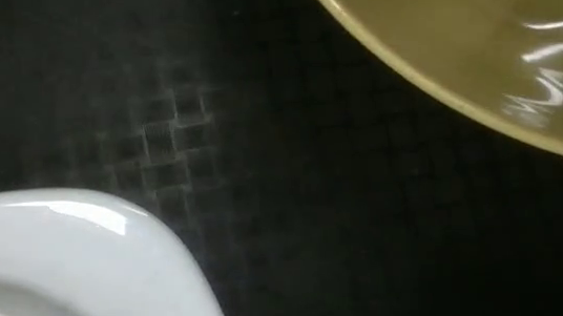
Give the depth of the point at (x=244, y=140) relative to the camera. In cm, please. -> 28.8 cm.
Measure how far the point at (x=373, y=70) and the point at (x=413, y=238) are from each other. In cm, please. -> 5.5 cm.
What depth would a depth sensor at the camera report for the point at (x=499, y=50), in cm? -> 29.3 cm.
distance camera the point at (x=443, y=257)
In cm, please. -> 28.1 cm.
Is the point at (x=373, y=70) at less than 10 cm from the camera? Yes or no? -> No.
Depth of the point at (x=63, y=207) from the viewer, in cm? -> 26.6 cm.
